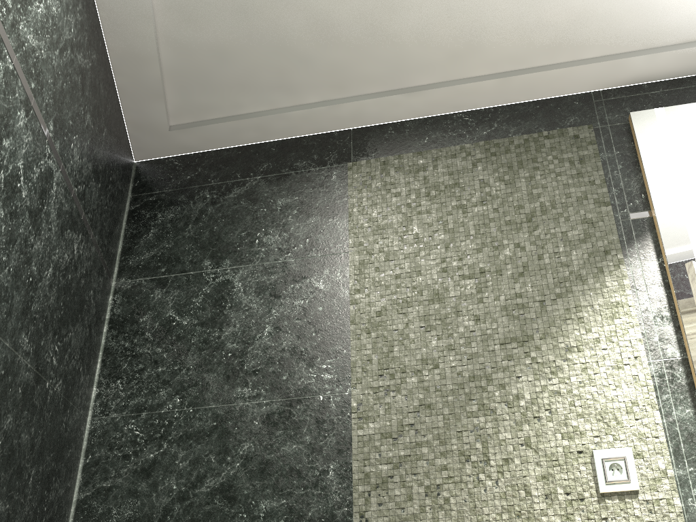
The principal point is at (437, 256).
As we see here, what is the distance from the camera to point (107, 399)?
229cm

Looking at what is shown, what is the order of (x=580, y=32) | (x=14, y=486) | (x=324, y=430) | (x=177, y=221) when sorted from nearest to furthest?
(x=14, y=486)
(x=324, y=430)
(x=580, y=32)
(x=177, y=221)

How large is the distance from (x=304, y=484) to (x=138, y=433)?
0.69m

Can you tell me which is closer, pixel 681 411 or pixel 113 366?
pixel 681 411

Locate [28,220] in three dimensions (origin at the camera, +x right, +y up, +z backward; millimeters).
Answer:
(-1045, 92, -1521)

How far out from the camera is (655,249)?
2183 mm

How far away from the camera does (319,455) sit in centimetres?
207

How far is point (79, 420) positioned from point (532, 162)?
196 centimetres

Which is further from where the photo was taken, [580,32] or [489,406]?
[580,32]

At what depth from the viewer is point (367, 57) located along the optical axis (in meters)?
2.30

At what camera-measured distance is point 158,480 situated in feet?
6.97

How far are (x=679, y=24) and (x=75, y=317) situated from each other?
2408 mm

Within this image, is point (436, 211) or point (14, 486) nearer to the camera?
point (14, 486)

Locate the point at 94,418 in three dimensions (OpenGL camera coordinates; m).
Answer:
(-1.31, -0.62, -2.27)

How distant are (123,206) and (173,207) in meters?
0.21

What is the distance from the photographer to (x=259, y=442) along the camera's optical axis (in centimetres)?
212

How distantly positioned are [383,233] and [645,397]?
45.2 inches

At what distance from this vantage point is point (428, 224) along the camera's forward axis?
238cm

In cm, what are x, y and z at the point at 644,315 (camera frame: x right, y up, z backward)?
(73, -21, -209)

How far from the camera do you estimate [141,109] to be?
2.44 meters

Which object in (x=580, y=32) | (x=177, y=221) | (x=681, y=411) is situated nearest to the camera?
(x=681, y=411)

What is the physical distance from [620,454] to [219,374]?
1469 millimetres

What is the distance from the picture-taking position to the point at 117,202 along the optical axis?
97.5 inches
